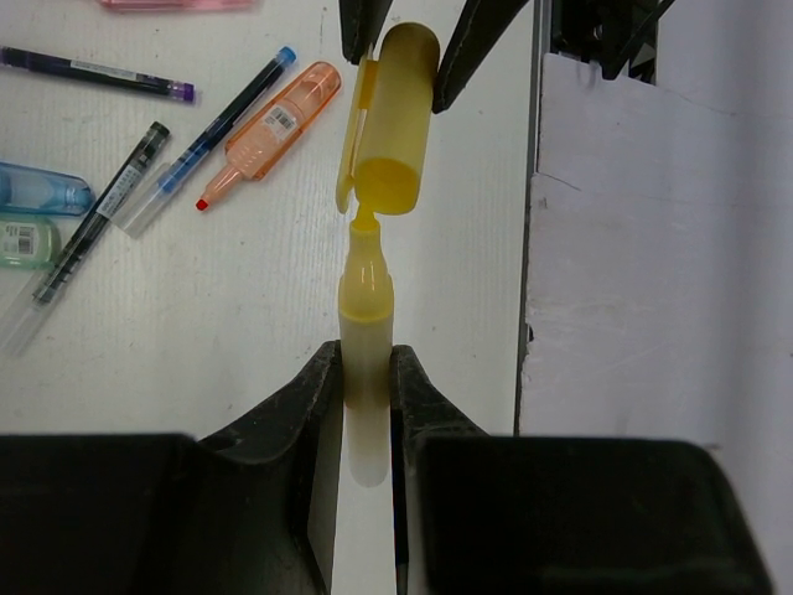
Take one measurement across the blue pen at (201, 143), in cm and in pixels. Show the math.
True size: about 13.9 cm
Opposite edges: (124, 228), (288, 48)
Size in the image = sqrt((288 - 124)^2 + (228 - 48)^2) = 244 px
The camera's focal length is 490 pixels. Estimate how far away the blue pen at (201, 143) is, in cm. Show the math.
Depth = focal length * true size / size in the image = 490 * 13.9 / 244 = 27.9 cm
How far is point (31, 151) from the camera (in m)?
0.24
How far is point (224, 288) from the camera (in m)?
0.28
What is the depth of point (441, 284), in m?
0.33
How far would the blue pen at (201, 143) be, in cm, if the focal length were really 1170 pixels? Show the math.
Depth = focal length * true size / size in the image = 1170 * 13.9 / 244 = 66.7 cm
